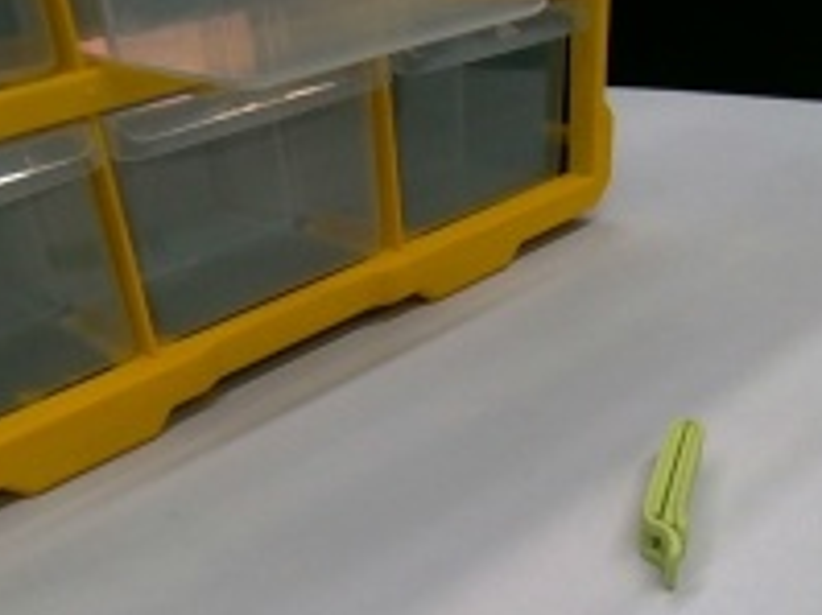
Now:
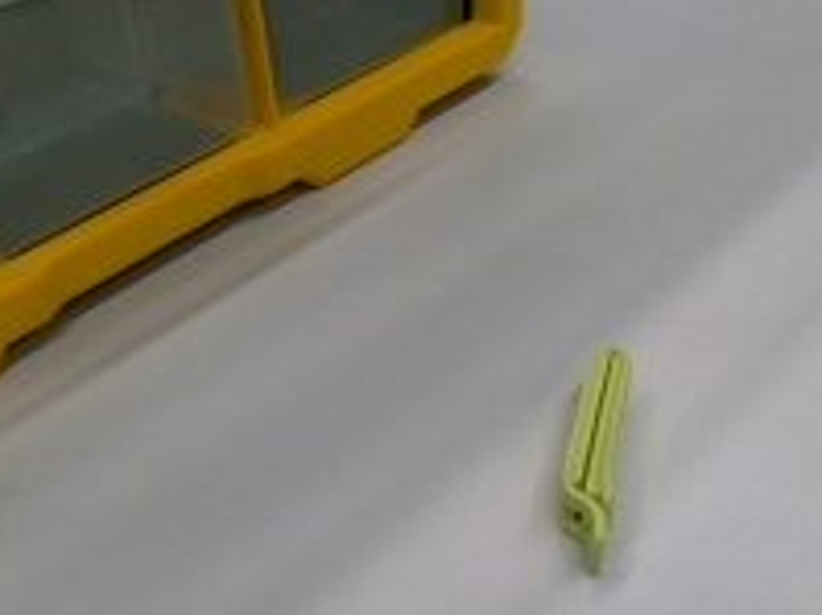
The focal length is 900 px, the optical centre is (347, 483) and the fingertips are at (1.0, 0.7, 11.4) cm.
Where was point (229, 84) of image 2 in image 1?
[363, 215]
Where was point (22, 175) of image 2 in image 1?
[187, 280]
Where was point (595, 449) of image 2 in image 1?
[672, 488]
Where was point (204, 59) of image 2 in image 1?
[341, 198]
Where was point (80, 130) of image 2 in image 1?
[244, 243]
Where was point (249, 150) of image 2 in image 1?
[378, 266]
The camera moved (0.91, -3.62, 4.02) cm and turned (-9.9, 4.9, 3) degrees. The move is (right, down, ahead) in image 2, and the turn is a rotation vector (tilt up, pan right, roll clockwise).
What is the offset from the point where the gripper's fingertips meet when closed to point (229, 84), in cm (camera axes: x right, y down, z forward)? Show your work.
Same point in image 1: (363, 215)
Lens distortion: small
Without the rotation = (363, 215) rotated by (9.9, -4.9, -3) degrees = (265, 35)
Shift in y = 35 − 84 = -49 px
Pixels from centre = 35 − 483 = -448 px
Depth = (focal length × move down − pixels from centre × move ahead) ÷ shift = (900 × (-3.62) − (-448) × 4.02) ÷ (-49) = (-3258 − (-1800.96)) ÷ (-49) = -1457.04 ÷ (-49) = 29.7 cm
Right of the camera = (x − centre x) × depth ÷ focal length = (229 − 347) × 29.7 ÷ 900 = -3.9 cm
Down from the camera = (y − centre y) × depth ÷ focal length = (84 − 483) × 29.7 ÷ 900 = -13.2 cm
From the fingertips = (right, down, depth) − fingertips = (-3.9, -13.2, 29.7) − (1.0, 0.7, 11.4) = (-4.9, -13.9, 18.3) cm
Between the fingers? no
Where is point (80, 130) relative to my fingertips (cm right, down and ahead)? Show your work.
Same point in image 1: (244, 243)
Lens distortion: small
Without the rotation = (244, 243) rotated by (9.9, -4.9, -3) degrees = (138, 70)
Shift in y = 70 − 130 = -60 px
Pixels from centre = 70 − 483 = -413 px
Depth = (focal length × move down − pixels from centre × move ahead) ÷ shift = (900 × (-3.62) − (-413) × 4.02) ÷ (-60) = (-3258 − (-1660.26)) ÷ (-60) = -1597.74 ÷ (-60) = 26.6 cm
Right of the camera = (x − centre x) × depth ÷ focal length = (80 − 347) × 26.6 ÷ 900 = -7.9 cm
Down from the camera = (y − centre y) × depth ÷ focal length = (130 − 483) × 26.6 ÷ 900 = -10.4 cm
From the fingertips = (right, down, depth) − fingertips = (-7.9, -10.4, 26.6) − (1.0, 0.7, 11.4) = (-8.9, -11.1, 15.2) cm
Between the fingers? no
